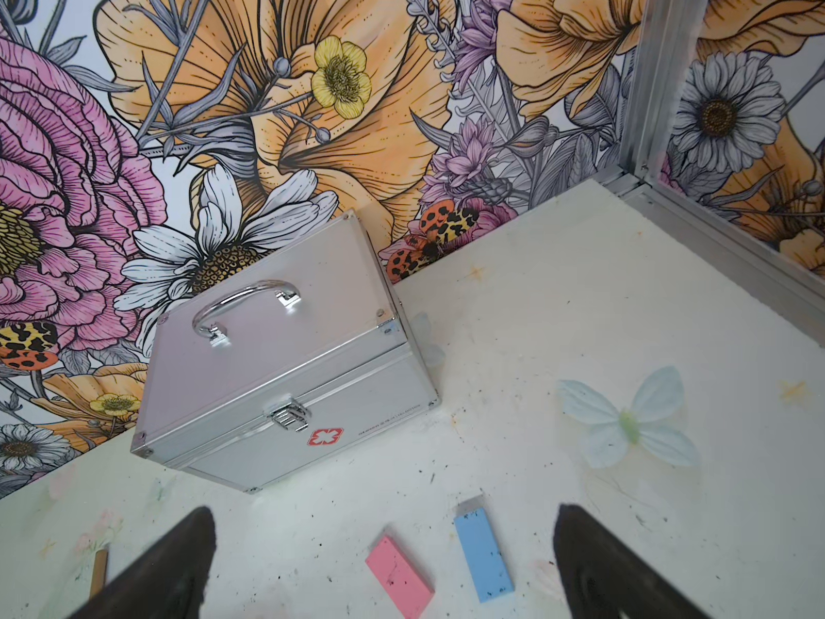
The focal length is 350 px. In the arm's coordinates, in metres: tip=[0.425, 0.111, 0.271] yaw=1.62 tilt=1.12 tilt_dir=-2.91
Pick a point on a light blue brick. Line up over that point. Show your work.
Light blue brick: at (484, 553)
Where the gripper would land: (492, 570)
Error right in the picture: about -0.005 m
Error up in the picture: about 0.011 m
Picture right, in the arm's axes = (cos(yaw), sin(yaw)) = (cos(1.62), sin(1.62)) = (-0.049, 0.999)
Picture up, in the arm's axes = (-sin(yaw), cos(yaw)) = (-0.999, -0.049)
Move = error right * picture right + error up * picture up = -0.005 * (-0.049, 0.999) + 0.011 * (-0.999, -0.049) = (-0.011, -0.006) m
Goal = tip + move = (0.425, 0.111) + (-0.011, -0.006) = (0.414, 0.105) m
Distance to move = sqrt((-0.011)^2 + (-0.006)^2) = 0.013 m
Already lined up (within 0.02 m)? 0.013 < 0.02, so yes
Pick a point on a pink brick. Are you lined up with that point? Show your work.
Pink brick: at (399, 576)
Where the gripper would land: (492, 570)
Error right in the picture: about -0.081 m
Error up in the picture: about -0.002 m
Picture right, in the arm's axes = (cos(yaw), sin(yaw)) = (cos(1.62), sin(1.62)) = (-0.049, 0.999)
Picture up, in the arm's axes = (-sin(yaw), cos(yaw)) = (-0.999, -0.049)
Move = error right * picture right + error up * picture up = -0.081 * (-0.049, 0.999) + (-0.002) * (-0.999, -0.049) = (0.006, -0.081) m
Goal = tip + move = (0.425, 0.111) + (0.006, -0.081) = (0.431, 0.030) m
Distance to move = sqrt(0.006^2 + (-0.081)^2) = 0.081 m
Lined up (within 0.02 m)? 0.081 >= 0.02, so no
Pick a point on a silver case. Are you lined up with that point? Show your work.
Silver case: at (285, 364)
Where the gripper would land: (492, 570)
Error right in the picture: about -0.124 m
Error up in the picture: about 0.128 m
Picture right, in the arm's axes = (cos(yaw), sin(yaw)) = (cos(1.62), sin(1.62)) = (-0.049, 0.999)
Picture up, in the arm's axes = (-sin(yaw), cos(yaw)) = (-0.999, -0.049)
Move = error right * picture right + error up * picture up = -0.124 * (-0.049, 0.999) + 0.128 * (-0.999, -0.049) = (-0.122, -0.130) m
Goal = tip + move = (0.425, 0.111) + (-0.122, -0.130) = (0.303, -0.019) m
Distance to move = sqrt((-0.122)^2 + (-0.130)^2) = 0.178 m
Lined up (within 0.02 m)? 0.178 >= 0.02, so no
